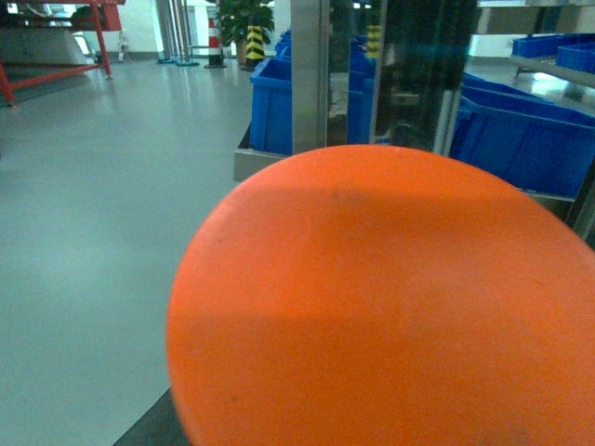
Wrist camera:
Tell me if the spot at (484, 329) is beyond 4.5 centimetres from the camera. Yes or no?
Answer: yes
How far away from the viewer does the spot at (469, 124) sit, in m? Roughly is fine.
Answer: 0.83 metres
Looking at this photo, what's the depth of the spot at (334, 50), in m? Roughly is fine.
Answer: 0.61 metres
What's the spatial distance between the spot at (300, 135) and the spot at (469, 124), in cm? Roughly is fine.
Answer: 39 centimetres
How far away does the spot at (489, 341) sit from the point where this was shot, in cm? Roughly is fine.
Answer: 6 centimetres
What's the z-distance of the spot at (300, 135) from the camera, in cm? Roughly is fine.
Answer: 73 centimetres
